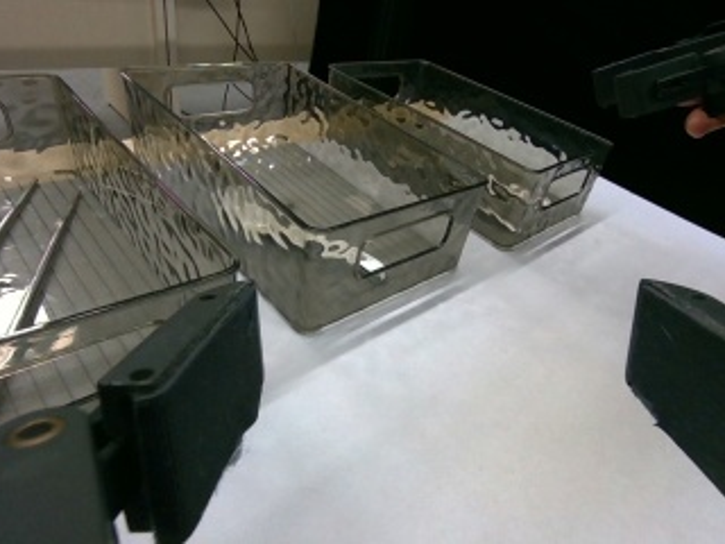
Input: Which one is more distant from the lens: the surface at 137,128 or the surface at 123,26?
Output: surface at 123,26
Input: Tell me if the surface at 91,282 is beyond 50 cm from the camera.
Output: no
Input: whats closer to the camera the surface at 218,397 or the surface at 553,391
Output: surface at 218,397
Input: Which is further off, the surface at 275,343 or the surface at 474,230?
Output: surface at 474,230
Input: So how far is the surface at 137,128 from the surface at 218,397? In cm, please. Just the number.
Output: 38.9
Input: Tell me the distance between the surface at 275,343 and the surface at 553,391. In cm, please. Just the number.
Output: 17.3
